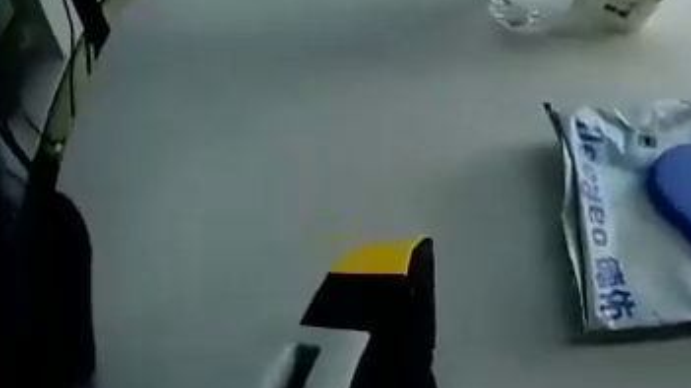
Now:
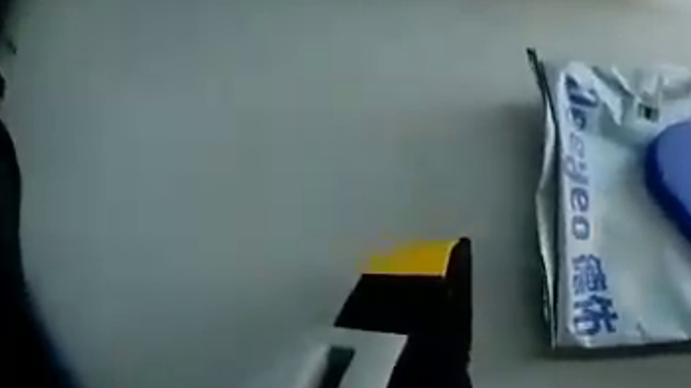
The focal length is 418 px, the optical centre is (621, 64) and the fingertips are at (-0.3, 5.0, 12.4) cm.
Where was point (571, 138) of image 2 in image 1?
[585, 168]
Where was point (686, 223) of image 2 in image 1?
[687, 227]
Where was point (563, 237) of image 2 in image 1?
[586, 245]
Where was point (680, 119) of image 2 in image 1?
[675, 143]
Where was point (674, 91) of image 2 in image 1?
[668, 121]
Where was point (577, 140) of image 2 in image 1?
[590, 169]
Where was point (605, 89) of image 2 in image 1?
[609, 127]
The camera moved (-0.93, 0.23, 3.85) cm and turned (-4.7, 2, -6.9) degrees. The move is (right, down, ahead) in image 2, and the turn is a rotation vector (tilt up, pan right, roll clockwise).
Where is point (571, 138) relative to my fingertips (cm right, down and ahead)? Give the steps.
In image 1: (585, 168)
Lens distortion: too large to triangulate
Depth: about 14.2 cm
Right of the camera = (x - centre x) * depth / focal length = (571 - 621) * 14.2 / 418 = -1.7 cm
Down from the camera = (y - centre y) * depth / focal length = (138 - 64) * 14.2 / 418 = 2.5 cm
Offset = (right, down, depth) - fingertips = (-1.7, 2.5, 14.2) - (-0.3, 5.0, 12.4) = (-1.4, -2.5, 1.8) cm
If I closed now, would that point be between the fingertips? no
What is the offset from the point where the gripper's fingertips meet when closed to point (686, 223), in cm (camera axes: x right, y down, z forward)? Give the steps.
In image 1: (687, 227)
Lens distortion: small
Without the rotation = (687, 227) rotated by (4.7, -2, 6.9) degrees = (653, 194)
Parallax in x = 653 - 686 = -33 px
Pixels from centre = 653 - 621 = 32 px
Depth = (focal length * move right - pixels from centre * move ahead) / parallax = (418 * (-0.93) - 32 * 3.85) / (-33) = (-388.74 - 123.2) / (-33) = -511.94 / (-33) = 15.5 cm
Right of the camera: about 2.6 cm
Down from the camera: about 6.2 cm
Offset = (right, down, depth) - fingertips = (2.6, 6.2, 15.5) - (-0.3, 5.0, 12.4) = (2.9, 1.2, 3.1) cm
If I closed now, would that point be between the fingertips? no
